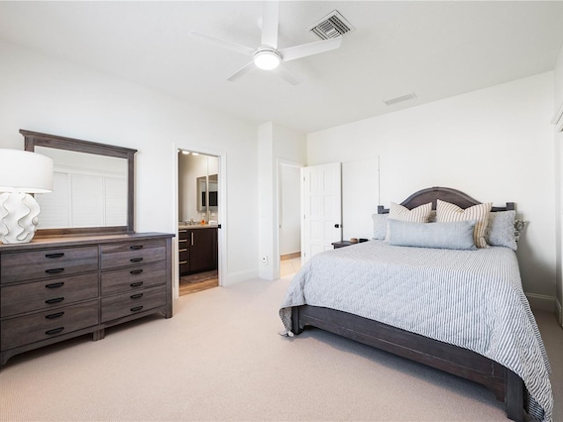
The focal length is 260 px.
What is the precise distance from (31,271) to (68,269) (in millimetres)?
236

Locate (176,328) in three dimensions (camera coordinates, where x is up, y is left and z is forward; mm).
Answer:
(-1181, 1053, 2654)

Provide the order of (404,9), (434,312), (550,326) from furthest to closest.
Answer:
(550,326) > (404,9) > (434,312)

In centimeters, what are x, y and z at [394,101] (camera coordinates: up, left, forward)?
(156, -160, 376)

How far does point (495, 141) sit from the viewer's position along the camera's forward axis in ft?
11.0

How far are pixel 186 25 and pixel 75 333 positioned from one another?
2783mm

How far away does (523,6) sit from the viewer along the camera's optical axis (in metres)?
2.05

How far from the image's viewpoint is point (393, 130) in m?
4.19

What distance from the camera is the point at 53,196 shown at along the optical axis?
257 centimetres

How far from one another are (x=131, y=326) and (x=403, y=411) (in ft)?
8.33

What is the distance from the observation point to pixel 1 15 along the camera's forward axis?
2.08m

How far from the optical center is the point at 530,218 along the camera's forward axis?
10.3 ft

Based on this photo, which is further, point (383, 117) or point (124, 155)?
point (383, 117)

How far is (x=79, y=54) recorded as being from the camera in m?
2.61

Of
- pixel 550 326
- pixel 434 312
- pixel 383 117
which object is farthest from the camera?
pixel 383 117

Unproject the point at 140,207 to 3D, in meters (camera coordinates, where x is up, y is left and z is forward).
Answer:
(0.04, 1.74, 3.24)

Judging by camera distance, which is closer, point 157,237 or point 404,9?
point 404,9

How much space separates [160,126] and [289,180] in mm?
3867

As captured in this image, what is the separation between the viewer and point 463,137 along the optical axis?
3.58 metres

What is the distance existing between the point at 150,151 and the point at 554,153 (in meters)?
4.75

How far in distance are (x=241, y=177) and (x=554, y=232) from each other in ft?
13.5

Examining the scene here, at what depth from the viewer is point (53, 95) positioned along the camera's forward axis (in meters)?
2.63

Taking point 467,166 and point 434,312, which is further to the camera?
point 467,166
